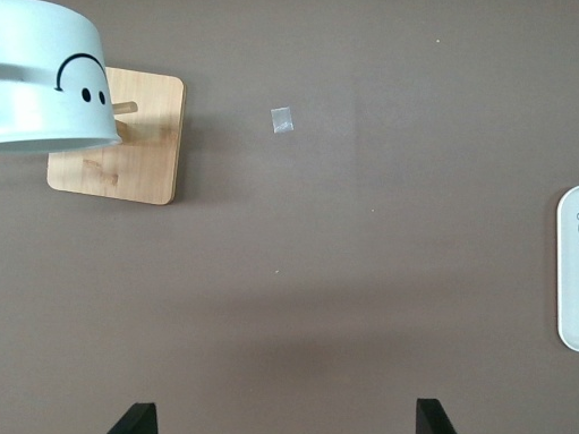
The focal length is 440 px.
Operator: Which way must you shift to be aligned with the cup: left or right?
Robot: Left
Operator: How far does the camera sit from the cup (mm)? Roughly is fine. Don't use digits.
Robot: Two hundred seventy-eight millimetres
Operator: As viewed from the wrist camera, by how much is the cup above or below the gripper's line (mm)? Roughly is fine. Don't use digits.
Robot: Up: one hundred forty-nine millimetres
